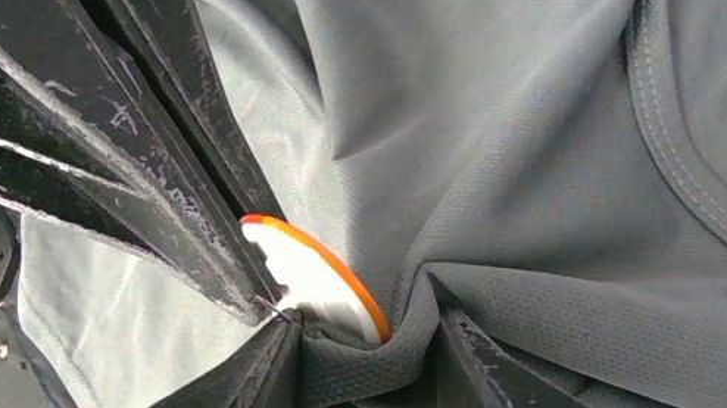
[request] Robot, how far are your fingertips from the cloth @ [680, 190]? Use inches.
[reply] 4in
